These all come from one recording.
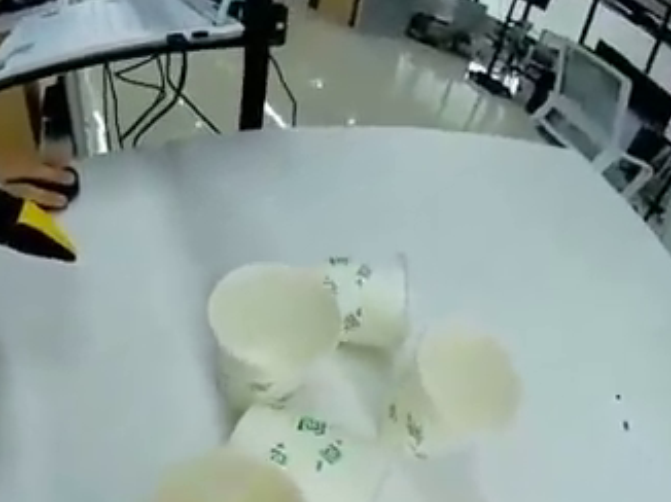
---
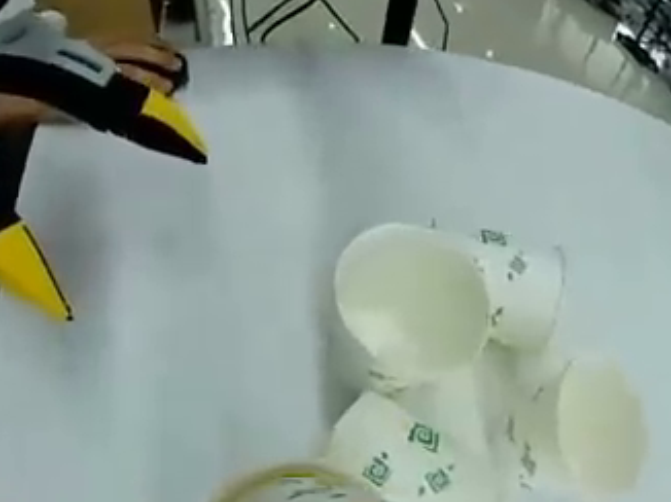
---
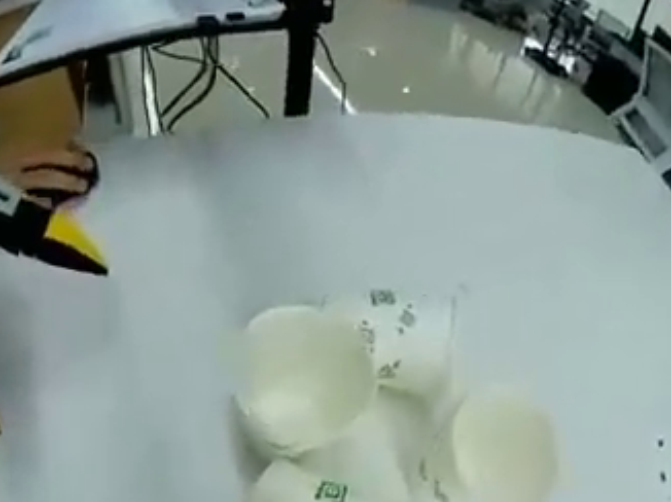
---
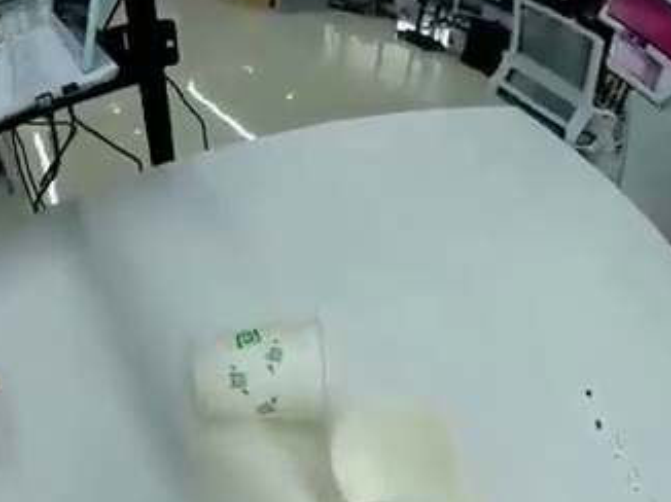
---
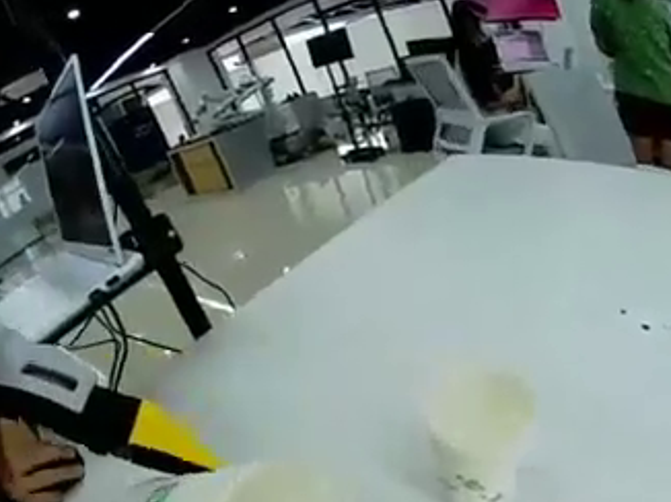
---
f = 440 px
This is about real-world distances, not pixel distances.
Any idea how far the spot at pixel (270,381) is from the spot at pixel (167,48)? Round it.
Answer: 6.25 m
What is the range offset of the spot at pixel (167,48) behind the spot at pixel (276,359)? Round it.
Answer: 4.94 m
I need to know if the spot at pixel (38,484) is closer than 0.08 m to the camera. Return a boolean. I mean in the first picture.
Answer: False
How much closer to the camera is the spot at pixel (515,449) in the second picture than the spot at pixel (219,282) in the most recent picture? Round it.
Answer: 2.35 m
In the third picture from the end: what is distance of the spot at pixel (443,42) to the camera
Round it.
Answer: 3.12 m
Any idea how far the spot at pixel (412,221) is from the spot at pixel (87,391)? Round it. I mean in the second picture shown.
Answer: 0.25 m
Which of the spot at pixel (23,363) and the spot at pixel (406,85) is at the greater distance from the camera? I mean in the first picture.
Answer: The spot at pixel (406,85)
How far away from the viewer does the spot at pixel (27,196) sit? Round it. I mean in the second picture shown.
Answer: 0.28 m
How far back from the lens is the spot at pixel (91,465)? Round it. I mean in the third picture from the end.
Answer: 0.21 m
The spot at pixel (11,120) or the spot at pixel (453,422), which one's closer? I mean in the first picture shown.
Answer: The spot at pixel (453,422)
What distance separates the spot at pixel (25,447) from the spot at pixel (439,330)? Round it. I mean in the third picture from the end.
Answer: 0.28 m
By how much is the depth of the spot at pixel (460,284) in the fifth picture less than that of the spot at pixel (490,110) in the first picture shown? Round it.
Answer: 2.85 m
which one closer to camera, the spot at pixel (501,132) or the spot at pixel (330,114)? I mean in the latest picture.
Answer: The spot at pixel (501,132)
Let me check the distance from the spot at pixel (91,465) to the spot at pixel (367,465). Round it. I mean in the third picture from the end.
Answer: 0.18 m
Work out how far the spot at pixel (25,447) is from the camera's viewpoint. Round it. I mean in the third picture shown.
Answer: 0.21 m
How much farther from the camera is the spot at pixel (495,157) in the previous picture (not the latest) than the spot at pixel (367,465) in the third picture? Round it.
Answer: 0.42 m
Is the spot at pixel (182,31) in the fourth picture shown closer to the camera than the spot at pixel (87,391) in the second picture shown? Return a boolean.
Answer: False
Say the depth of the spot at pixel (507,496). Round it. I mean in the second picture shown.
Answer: 0.22 m
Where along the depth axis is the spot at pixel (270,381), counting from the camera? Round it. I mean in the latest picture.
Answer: 0.44 m
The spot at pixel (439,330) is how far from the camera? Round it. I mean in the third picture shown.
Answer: 0.26 m
